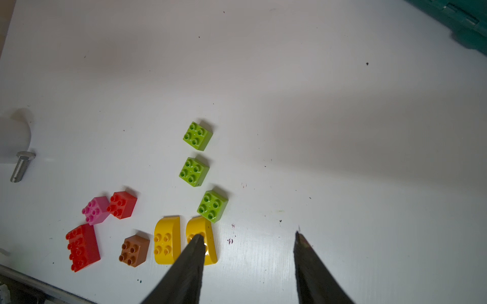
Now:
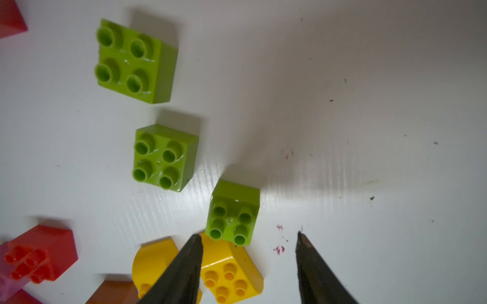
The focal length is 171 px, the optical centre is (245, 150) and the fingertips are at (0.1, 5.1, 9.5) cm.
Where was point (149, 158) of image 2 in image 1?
[187, 169]
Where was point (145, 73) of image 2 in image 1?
[198, 139]
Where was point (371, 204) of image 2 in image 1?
[280, 224]
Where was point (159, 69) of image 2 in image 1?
[203, 139]
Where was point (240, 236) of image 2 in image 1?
[210, 215]
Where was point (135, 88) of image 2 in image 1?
[194, 143]
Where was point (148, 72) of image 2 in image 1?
[200, 139]
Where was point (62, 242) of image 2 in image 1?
[130, 202]
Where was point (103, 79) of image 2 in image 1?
[185, 138]
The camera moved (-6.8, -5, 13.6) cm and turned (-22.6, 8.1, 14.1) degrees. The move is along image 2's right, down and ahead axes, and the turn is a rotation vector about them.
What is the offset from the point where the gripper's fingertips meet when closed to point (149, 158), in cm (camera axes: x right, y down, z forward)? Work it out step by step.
Match in image 1: (187, 169)
Lens distortion: small
Without the rotation = (187, 169) rotated by (22.6, -8.1, -14.1) degrees = (155, 118)
Shift in y = 118 − 158 = -40 px
Pixels from centre = 118 − 150 = -32 px
Depth = (focal length × move down − pixels from centre × move ahead) / shift = (171 × (-5) − (-32) × 13.6) / (-40) = (-855 − (-435.2)) / (-40) = -419.8 / (-40) = 10.5 cm
Right of the camera = (x − centre x) × depth / focal length = (149 − 245) × 10.5 / 171 = -5.9 cm
Down from the camera = (y − centre y) × depth / focal length = (158 − 150) × 10.5 / 171 = 0.5 cm
Offset = (right, down, depth) − fingertips = (-5.9, 0.5, 10.5) − (0.1, 5.1, 9.5) = (-6.0, -4.6, 1.0) cm
Would the fingertips close on that exact spot? no
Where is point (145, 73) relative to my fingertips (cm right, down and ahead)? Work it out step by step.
Match in image 1: (198, 139)
Lens distortion: small, but non-square pixels can throw off triangulation
Estimated depth ≈ 9.1 cm
Right of the camera ≈ -5.4 cm
Down from the camera ≈ -3.8 cm
Offset = (right, down, depth) − fingertips = (-5.4, -3.8, 9.1) − (0.1, 5.1, 9.5) = (-5.5, -8.9, -0.4) cm
Would the fingertips close on that exact spot? no
